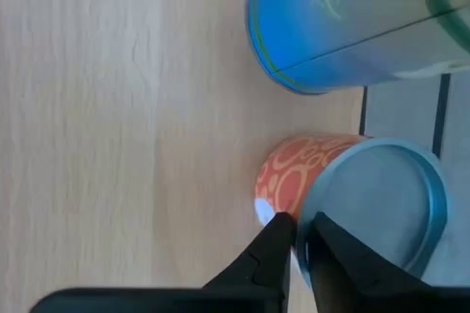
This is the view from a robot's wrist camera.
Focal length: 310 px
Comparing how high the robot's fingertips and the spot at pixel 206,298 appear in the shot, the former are higher.
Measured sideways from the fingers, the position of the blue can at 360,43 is 0.02 metres to the right.
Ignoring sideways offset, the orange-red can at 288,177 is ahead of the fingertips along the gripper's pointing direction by 0.02 metres.
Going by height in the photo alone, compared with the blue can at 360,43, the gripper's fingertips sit lower.
